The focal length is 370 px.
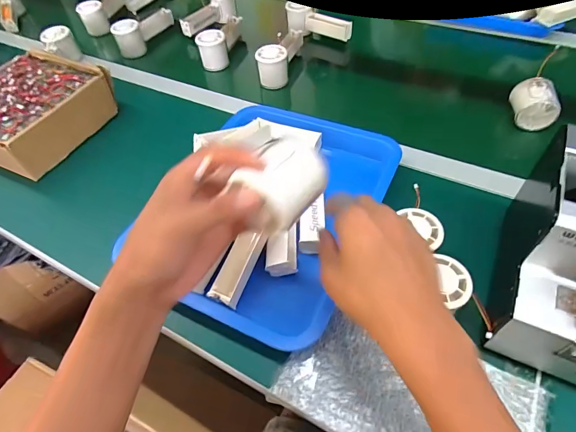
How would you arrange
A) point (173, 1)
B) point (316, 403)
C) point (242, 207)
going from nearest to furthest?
1. point (242, 207)
2. point (316, 403)
3. point (173, 1)

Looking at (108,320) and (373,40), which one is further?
(373,40)

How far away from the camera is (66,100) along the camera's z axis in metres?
0.569

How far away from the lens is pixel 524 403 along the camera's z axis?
0.330 metres

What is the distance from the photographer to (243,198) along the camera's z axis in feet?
0.827

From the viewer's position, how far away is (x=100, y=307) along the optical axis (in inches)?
10.42

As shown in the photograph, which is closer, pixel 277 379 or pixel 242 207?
pixel 242 207

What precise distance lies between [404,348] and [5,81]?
0.726 m

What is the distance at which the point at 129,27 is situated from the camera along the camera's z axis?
31.01 inches

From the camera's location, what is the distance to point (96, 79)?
23.77 inches

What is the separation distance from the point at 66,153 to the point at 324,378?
1.749 feet

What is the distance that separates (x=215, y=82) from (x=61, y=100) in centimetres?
30.9

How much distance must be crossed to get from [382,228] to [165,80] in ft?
1.987

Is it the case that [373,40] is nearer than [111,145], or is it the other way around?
[111,145]

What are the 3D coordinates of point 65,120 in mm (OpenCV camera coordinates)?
(-351, -151, 576)

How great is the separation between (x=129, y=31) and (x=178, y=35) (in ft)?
0.484

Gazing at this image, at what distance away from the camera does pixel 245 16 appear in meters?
0.939

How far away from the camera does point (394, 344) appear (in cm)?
23.6

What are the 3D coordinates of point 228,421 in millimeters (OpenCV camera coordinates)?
(-104, 360, 643)

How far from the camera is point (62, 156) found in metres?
0.591

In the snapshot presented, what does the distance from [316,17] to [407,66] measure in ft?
1.495

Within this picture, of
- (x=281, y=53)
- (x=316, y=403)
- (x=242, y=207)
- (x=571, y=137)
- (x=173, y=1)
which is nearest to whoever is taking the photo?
(x=242, y=207)

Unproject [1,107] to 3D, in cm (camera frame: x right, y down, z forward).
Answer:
(-44.2, -16.7, 56.5)
